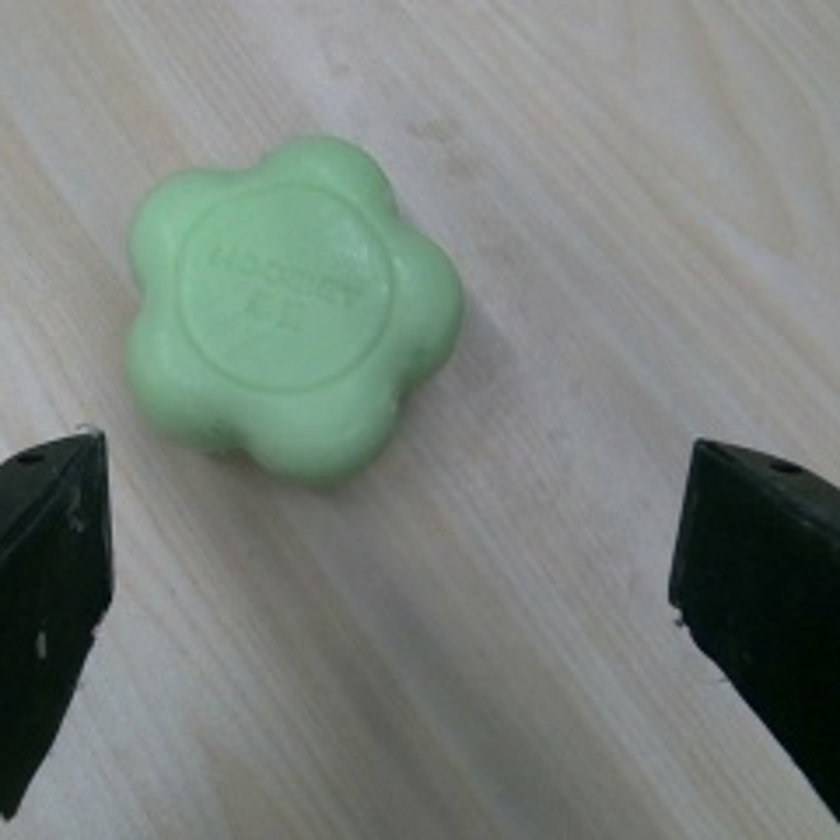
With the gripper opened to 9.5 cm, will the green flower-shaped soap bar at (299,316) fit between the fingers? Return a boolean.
True
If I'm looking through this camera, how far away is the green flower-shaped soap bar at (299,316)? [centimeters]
13.2 cm
